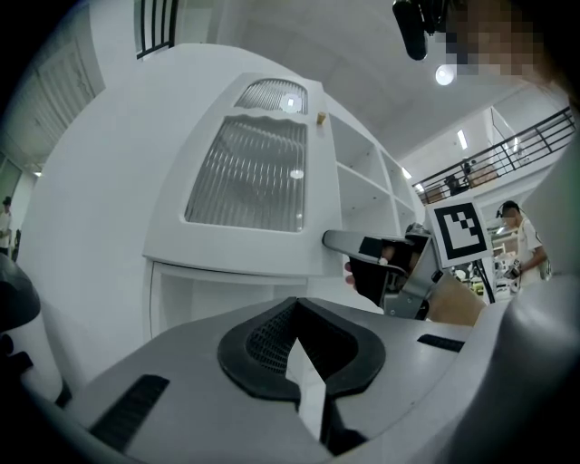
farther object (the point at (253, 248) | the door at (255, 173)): the door at (255, 173)
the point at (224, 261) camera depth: 0.16 meters
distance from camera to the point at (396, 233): 0.45 meters
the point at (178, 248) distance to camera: 0.16 meters
